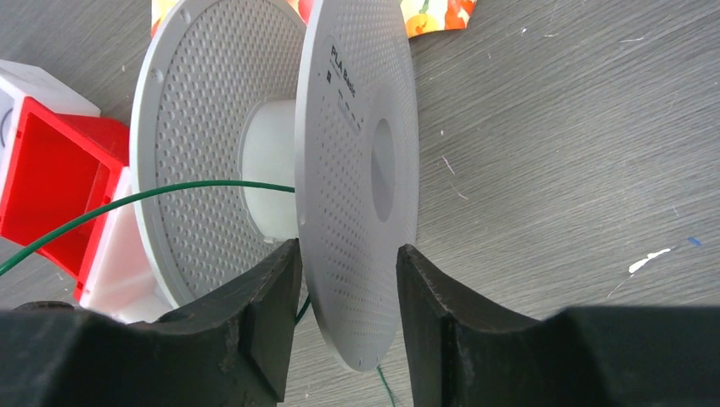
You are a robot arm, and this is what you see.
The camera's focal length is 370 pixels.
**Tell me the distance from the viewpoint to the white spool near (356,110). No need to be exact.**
0.14 m

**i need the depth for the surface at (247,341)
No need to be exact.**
0.08 m

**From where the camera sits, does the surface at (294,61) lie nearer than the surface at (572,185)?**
Yes

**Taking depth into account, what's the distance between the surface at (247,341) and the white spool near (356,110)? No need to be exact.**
0.09 m

